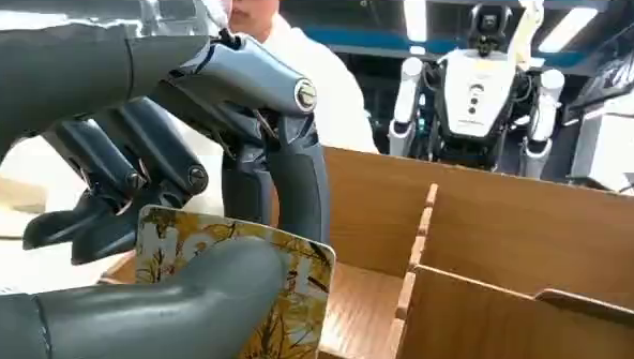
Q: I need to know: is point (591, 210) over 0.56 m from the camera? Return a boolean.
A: False
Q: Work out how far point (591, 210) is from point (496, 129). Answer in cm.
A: It comes to 198.3 cm.
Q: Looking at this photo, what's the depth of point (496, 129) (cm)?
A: 208.6 cm from the camera.
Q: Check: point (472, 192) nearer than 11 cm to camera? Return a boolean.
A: False
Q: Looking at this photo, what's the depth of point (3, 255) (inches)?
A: Looks like 14.3 in.
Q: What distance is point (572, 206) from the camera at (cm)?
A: Looks like 23.0 cm.
